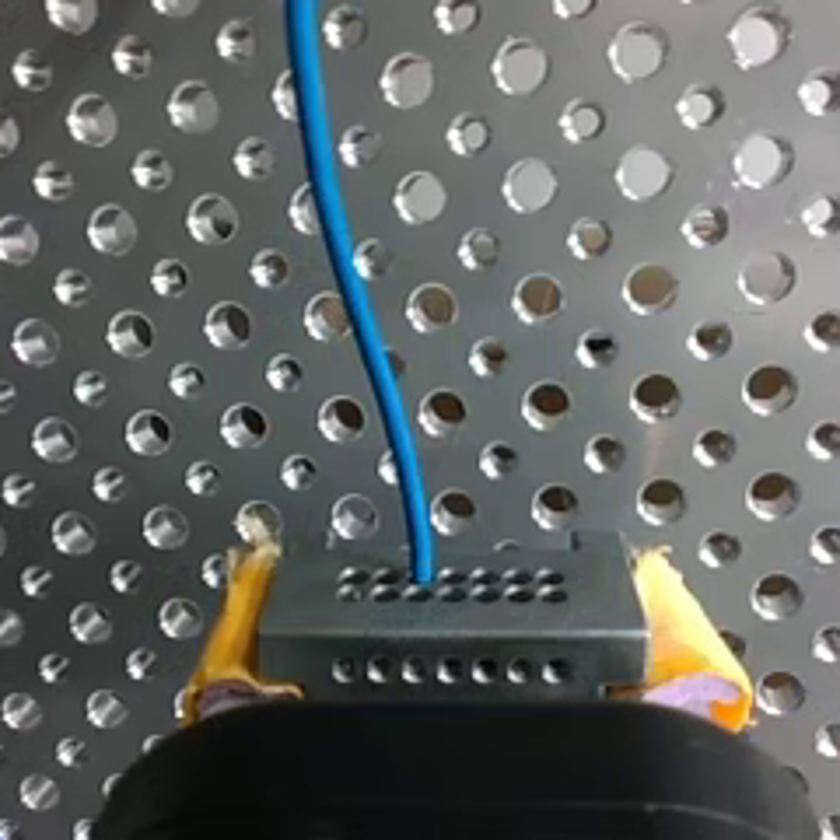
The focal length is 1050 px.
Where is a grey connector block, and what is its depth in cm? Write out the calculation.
Location: (526, 628)
Edges: (264, 616), (642, 616)
Size in the image = 642 - 264 = 378 px
Real size ~ 4.3 cm
Depth = focal length * real size / size in the image = 1050 * 4.3 / 378 = 11.9 cm
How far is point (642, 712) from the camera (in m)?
0.09
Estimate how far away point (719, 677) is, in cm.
11.9
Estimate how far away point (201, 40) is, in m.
0.19
